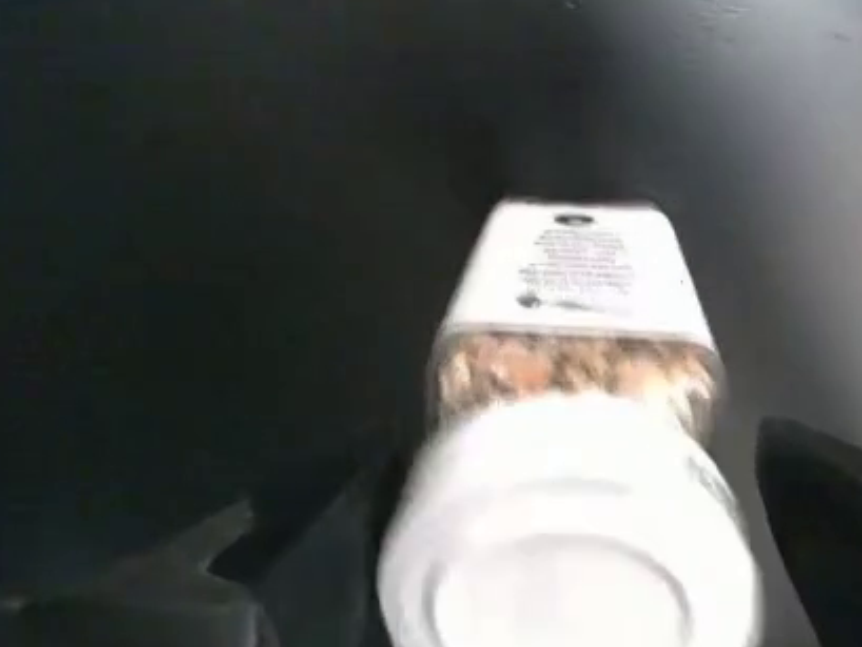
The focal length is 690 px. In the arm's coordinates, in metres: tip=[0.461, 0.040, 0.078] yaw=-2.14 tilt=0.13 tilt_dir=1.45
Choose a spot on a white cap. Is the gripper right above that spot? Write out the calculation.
White cap: pixel (565, 574)
Going straight down, the gripper lands at: (590, 446)
Offset right in the image ≈ -0.001 m
Offset up in the image ≈ 0.010 m (measured in the arm's xy plane; from this camera angle, the point appears below the landing spot)
Image right, in the arm's axes = (cos(yaw), sin(yaw)) = (cos(-2.14), sin(-2.14)) = (-0.539, -0.842)
Image up, in the arm's axes = (-sin(yaw), cos(yaw)) = (0.842, -0.539)
Move = offset right × image right + offset up × image up = -0.001 × (-0.539, -0.842) + 0.010 × (0.842, -0.539) = (0.009, -0.005) m
New position = tip + move = (0.461, 0.040) + (0.009, -0.005) = (0.470, 0.035) m
Length of the move = √(0.009² + (-0.005)²) = 0.010 m
Lined up (within 0.02 m)? 0.010 < 0.02, so yes
